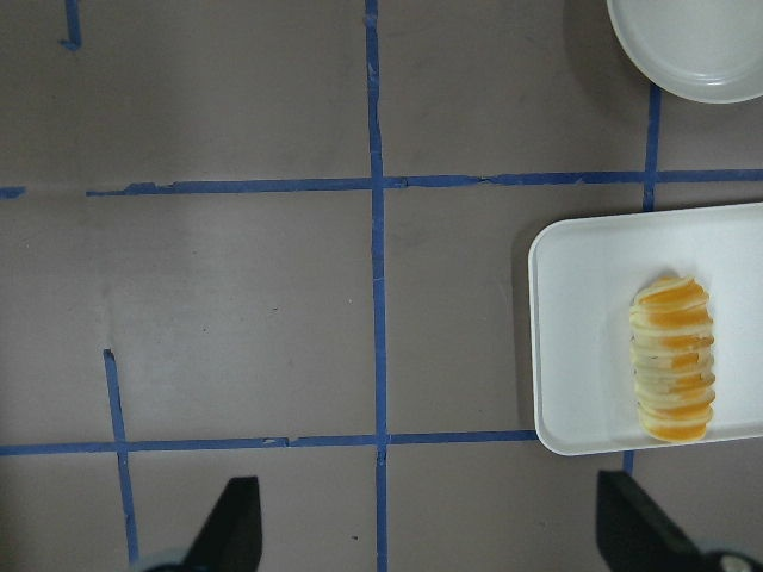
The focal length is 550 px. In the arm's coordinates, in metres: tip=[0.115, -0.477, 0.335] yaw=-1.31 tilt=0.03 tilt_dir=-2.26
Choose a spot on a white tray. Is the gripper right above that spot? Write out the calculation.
White tray: at (584, 346)
Where the gripper would land: (391, 299)
Error right in the image ≈ 0.176 m
Error up in the image ≈ -0.048 m
Image right, in the arm's axes = (cos(yaw), sin(yaw)) = (cos(-1.31), sin(-1.31)) = (0.258, -0.966)
Image up, in the arm's axes = (-sin(yaw), cos(yaw)) = (0.966, 0.258)
Move = error right × image right + error up × image up = 0.176 × (0.258, -0.966) + (-0.048) × (0.966, 0.258) = (-0.001, -0.182) m
Goal = tip + move = (0.115, -0.477) + (-0.001, -0.182) = (0.114, -0.659) m
Distance to move = √((-0.001)² + (-0.182)²) = 0.182 m
Lined up (within 0.02 m)? 0.182 ≥ 0.02, so no
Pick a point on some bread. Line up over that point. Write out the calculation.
Bread: at (674, 361)
Where the gripper would land: (391, 299)
Error right in the image ≈ 0.237 m
Error up in the image ≈ -0.054 m
Image right, in the arm's axes = (cos(yaw), sin(yaw)) = (cos(-1.31), sin(-1.31)) = (0.258, -0.966)
Image up, in the arm's axes = (-sin(yaw), cos(yaw)) = (0.966, 0.258)
Move = error right × image right + error up × image up = 0.237 × (0.258, -0.966) + (-0.054) × (0.966, 0.258) = (0.009, -0.243) m
Goal = tip + move = (0.115, -0.477) + (0.009, -0.243) = (0.124, -0.720) m
Distance to move = √(0.009² + (-0.243)²) = 0.243 m
Already lined up (within 0.02 m)? 0.243 ≥ 0.02, so no
